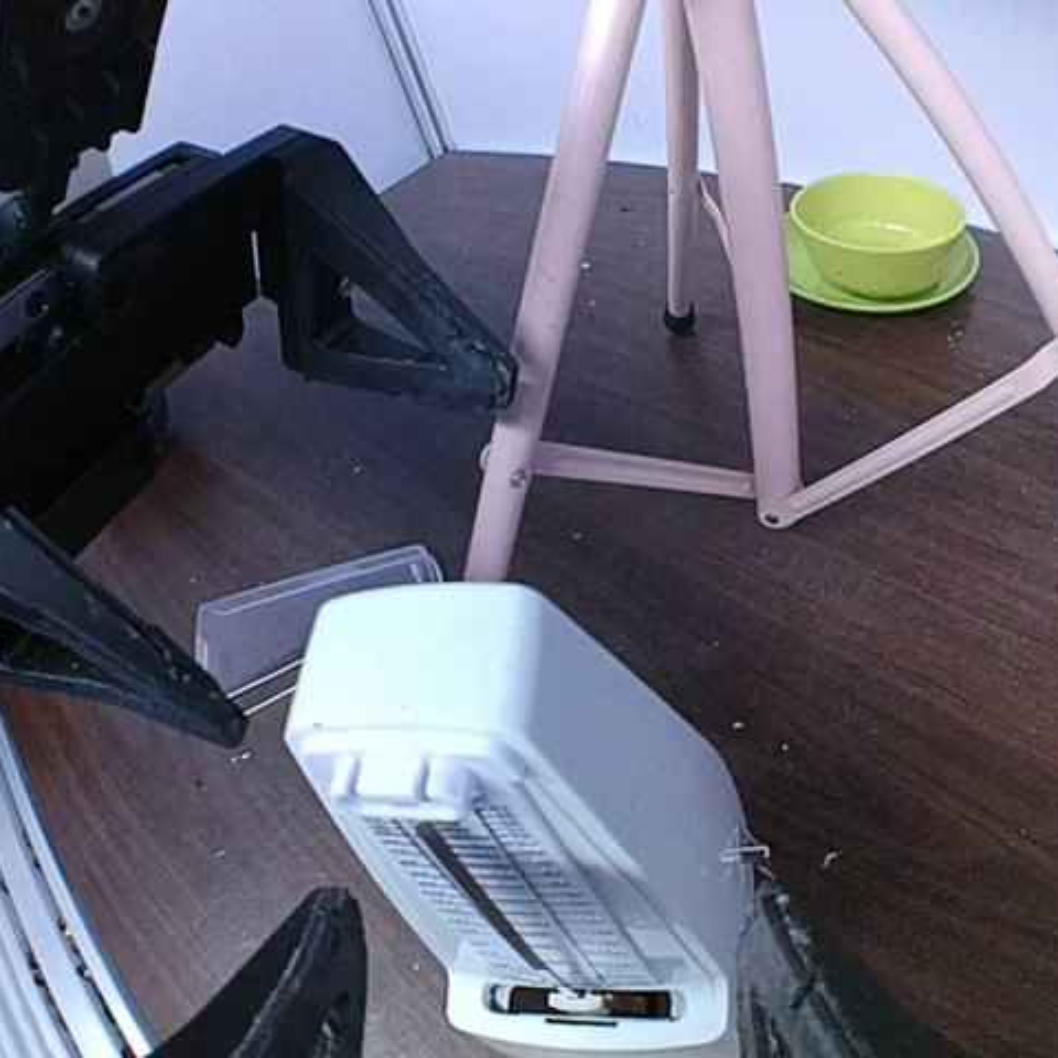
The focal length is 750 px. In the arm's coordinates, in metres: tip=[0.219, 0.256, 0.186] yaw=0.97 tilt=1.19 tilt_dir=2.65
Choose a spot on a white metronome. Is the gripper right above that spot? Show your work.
White metronome: pixel (541, 816)
Spot straight below the gripper: (656, 1005)
Error right in the image: about 0.000 m
Error up in the image: about 0.017 m
Image right, in the arm's axes = (cos(yaw), sin(yaw)) = (cos(0.97), sin(0.97)) = (0.565, 0.825)
Image up, in the arm's axes = (-sin(yaw), cos(yaw)) = (-0.825, 0.565)
Move = error right * image right + error up * image up = 0.000 * (0.565, 0.825) + 0.017 * (-0.825, 0.565) = (-0.014, 0.010) m
Goal = tip + move = (0.219, 0.256) + (-0.014, 0.010) = (0.205, 0.266) m
Distance to move = sqrt((-0.014)^2 + 0.010^2) = 0.017 m
Lined up (within 0.02 m)? 0.017 < 0.02, so yes
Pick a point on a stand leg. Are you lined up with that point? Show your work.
Stand leg: pixel (571, 199)
Spot straight below the gripper: (656, 1005)
Error right in the image: about 0.018 m (as if seen from straight overhead; perspective puts the point's pixel left of the landing spot)
Error up in the image: about 0.151 m
Image right, in the arm's axes = (cos(yaw), sin(yaw)) = (cos(0.97), sin(0.97)) = (0.565, 0.825)
Image up, in the arm's axes = (-sin(yaw), cos(yaw)) = (-0.825, 0.565)
Move = error right * image right + error up * image up = 0.018 * (0.565, 0.825) + 0.151 * (-0.825, 0.565) = (-0.114, 0.100) m
Goal = tip + move = (0.219, 0.256) + (-0.114, 0.100) = (0.105, 0.356) m
Distance to move = sqrt((-0.114)^2 + 0.100^2) = 0.152 m
Lined up (within 0.02 m)? 0.152 >= 0.02, so no
